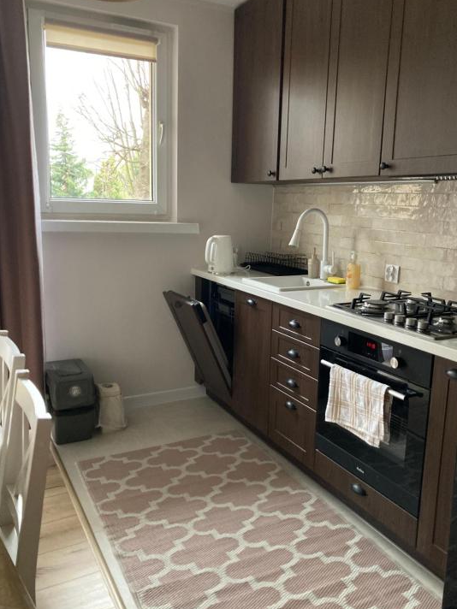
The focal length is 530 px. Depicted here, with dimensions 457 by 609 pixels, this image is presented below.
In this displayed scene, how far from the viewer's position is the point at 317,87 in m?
2.60

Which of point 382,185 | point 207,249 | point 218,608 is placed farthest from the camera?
point 207,249

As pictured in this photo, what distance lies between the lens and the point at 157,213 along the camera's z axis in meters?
3.33

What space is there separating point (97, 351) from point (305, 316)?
1472mm

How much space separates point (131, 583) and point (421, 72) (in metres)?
2.13

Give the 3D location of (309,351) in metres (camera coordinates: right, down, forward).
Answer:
(0.36, 0.21, 2.37)

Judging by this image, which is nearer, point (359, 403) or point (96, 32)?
point (359, 403)

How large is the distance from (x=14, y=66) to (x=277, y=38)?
1.37 m

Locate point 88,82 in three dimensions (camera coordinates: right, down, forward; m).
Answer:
(-0.80, -1.27, 3.06)

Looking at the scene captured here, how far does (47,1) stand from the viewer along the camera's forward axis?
2.83m

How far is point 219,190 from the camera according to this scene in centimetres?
345

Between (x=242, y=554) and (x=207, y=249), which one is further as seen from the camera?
(x=207, y=249)

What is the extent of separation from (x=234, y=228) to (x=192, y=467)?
1.59 m

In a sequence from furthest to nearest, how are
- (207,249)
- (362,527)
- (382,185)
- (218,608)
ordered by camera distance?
(207,249), (382,185), (362,527), (218,608)

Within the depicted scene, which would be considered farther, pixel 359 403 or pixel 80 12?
pixel 80 12

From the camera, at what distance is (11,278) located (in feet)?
9.10

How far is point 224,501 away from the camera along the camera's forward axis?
237 cm

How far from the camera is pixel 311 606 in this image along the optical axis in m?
1.75

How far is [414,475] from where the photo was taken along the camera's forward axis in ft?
6.11

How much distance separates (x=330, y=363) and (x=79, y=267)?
166 cm

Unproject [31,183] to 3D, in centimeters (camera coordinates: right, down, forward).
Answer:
(-101, -62, 272)

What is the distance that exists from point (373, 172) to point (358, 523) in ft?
4.85

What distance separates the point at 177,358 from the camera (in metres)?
3.53
